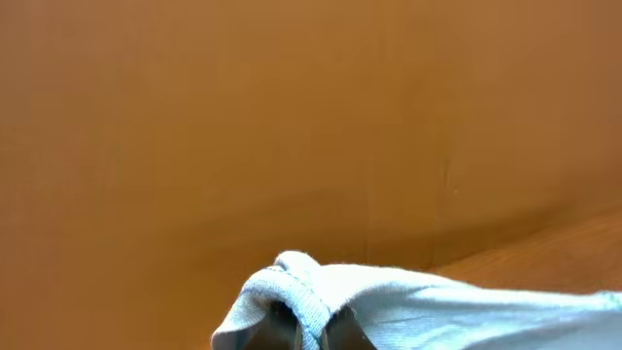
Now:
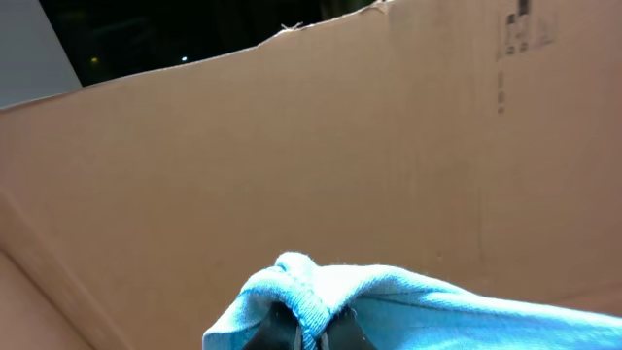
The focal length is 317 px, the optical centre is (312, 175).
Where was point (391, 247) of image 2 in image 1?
[329, 193]
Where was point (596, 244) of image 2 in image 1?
[562, 185]
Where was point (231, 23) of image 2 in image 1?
out of view
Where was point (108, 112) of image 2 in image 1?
out of view
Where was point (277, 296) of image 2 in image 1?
on the gripper
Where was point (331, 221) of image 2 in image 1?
[239, 155]
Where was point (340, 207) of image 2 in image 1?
[253, 134]
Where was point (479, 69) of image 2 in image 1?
out of view
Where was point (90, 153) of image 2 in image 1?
out of view
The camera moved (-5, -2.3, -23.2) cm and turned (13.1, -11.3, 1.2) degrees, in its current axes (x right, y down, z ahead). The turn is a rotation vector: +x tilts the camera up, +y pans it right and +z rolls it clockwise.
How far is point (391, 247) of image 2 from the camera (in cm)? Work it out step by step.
Match in image 1: (329, 193)
Lens distortion: small
Without the rotation = (329, 193) rotated by (-13.1, 11.3, -1.2) degrees = (397, 269)
Shift in y = 269 − 247 = 22 px
Pixels from centre = 269 − 175 = 94 px
Depth = (focal length × move down − pixels from centre × move ahead) / shift = (317 × (-2.3) − 94 × (-23.2)) / 22 = (-729.1 − (-2180.8)) / 22 = 1451.7 / 22 = 66.0 cm
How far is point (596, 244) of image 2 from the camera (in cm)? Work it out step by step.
Match in image 1: (562, 185)
Lens distortion: small
Without the rotation = (562, 185) rotated by (-13.1, 11.3, -1.2) degrees = (698, 263)
Shift in x = 698 − 596 = 102 px
Pixels from centre = 698 − 312 = 386 px
Depth = (focal length × move right − pixels from centre × move ahead) / shift = (317 × (-5) − 386 × (-23.2)) / 102 = (-1585 − (-8955.2)) / 102 = 7370.2 / 102 = 72.3 cm
